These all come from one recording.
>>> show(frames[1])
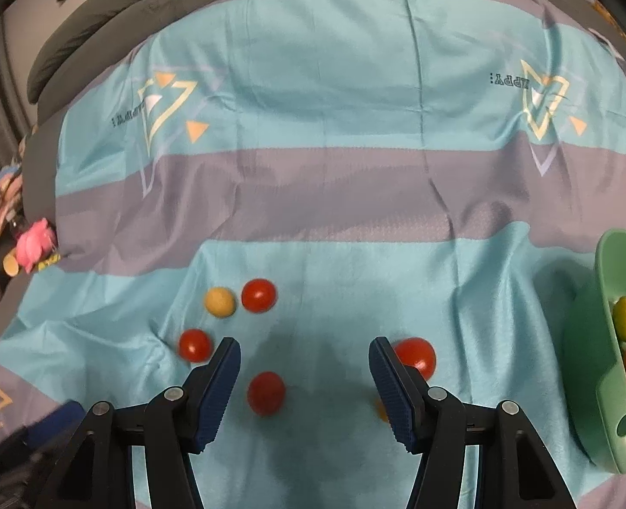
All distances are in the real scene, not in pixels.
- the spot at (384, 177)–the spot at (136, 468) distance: 36.6 cm
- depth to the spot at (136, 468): 11.2 cm
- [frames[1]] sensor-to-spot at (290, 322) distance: 20.7 cm
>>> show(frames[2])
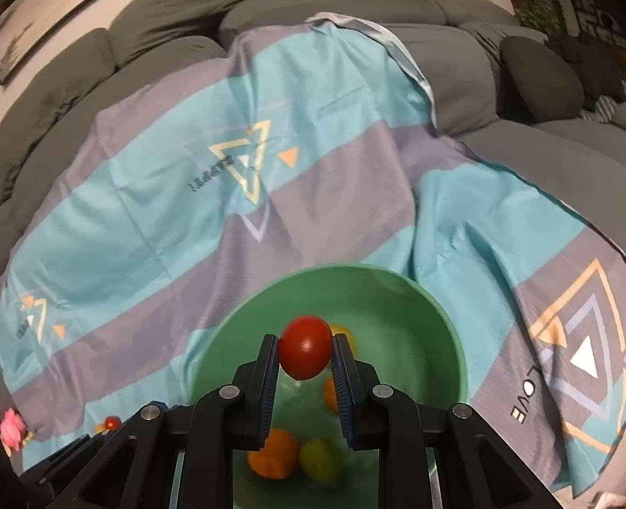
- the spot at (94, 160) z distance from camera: 32.4 cm
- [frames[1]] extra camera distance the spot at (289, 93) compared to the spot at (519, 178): 8.1 cm
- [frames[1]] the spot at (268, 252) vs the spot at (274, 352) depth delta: 4.3 cm
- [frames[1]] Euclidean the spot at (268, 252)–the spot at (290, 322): 6.5 cm
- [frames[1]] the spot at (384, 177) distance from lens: 29.1 cm
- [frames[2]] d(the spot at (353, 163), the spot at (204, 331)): 29.7 cm
